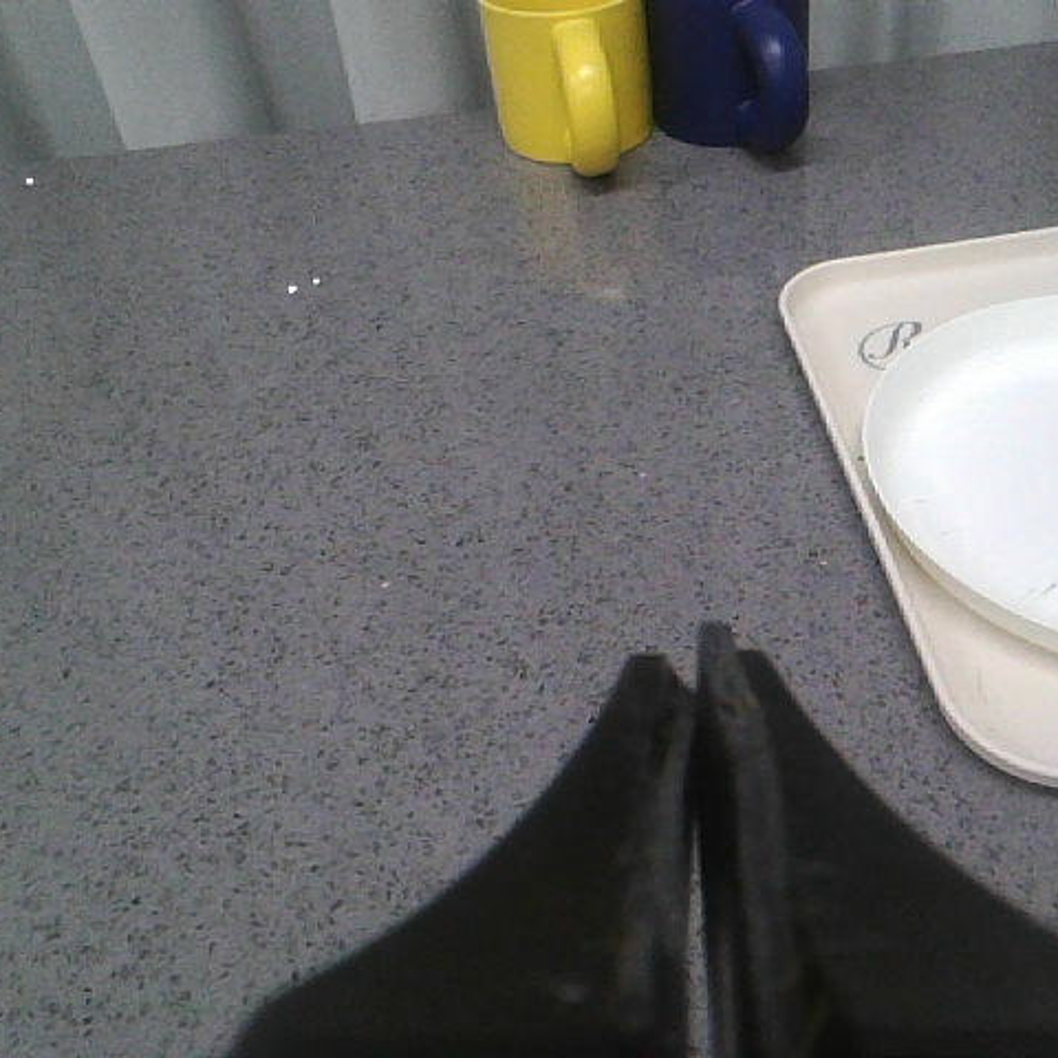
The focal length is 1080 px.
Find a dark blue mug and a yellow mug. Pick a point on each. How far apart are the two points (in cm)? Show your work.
Dark blue mug: pixel (726, 56), depth ≈ 55.9 cm
Yellow mug: pixel (569, 67), depth ≈ 52.8 cm
Offset across the image ≈ 7.9 cm
Depth offset = 55.9 - 52.8 = 3.1 cm
Distance = √(offset across the image² + depth offset²) = √(7.9² + 3.1²) = 8.5 cm
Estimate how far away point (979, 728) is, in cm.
30.9
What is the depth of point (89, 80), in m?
0.624
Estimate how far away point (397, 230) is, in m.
0.547
